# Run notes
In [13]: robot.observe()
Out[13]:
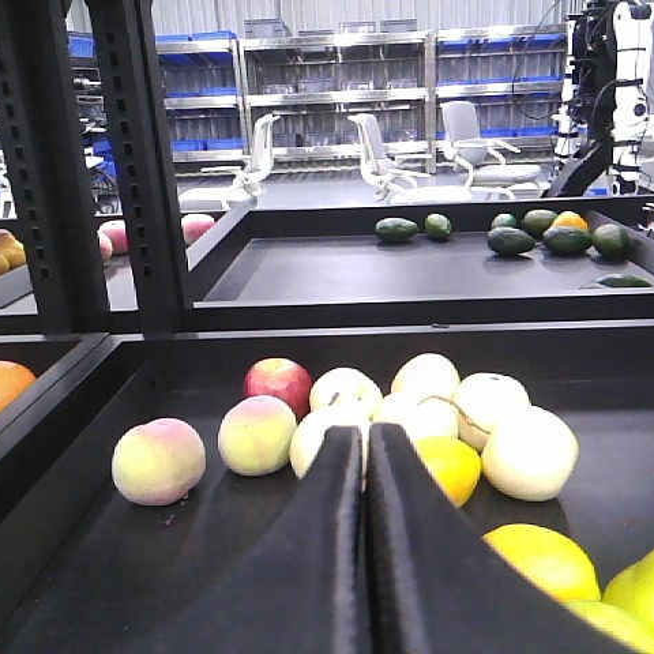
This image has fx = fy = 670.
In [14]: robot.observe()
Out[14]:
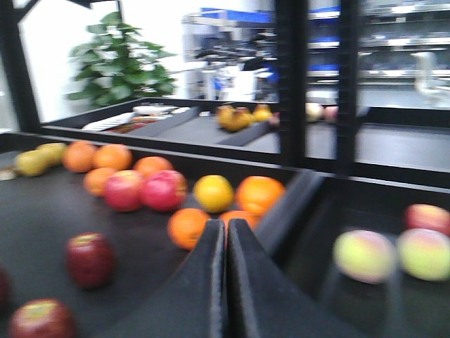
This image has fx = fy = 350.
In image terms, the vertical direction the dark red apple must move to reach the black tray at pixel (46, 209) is up.
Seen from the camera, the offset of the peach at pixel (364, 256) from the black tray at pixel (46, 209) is 25 in right, 1 in down and 12 in back.
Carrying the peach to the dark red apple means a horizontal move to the left in the frame.
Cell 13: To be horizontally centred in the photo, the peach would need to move right.
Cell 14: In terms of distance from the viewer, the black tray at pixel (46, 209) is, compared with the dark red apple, farther.
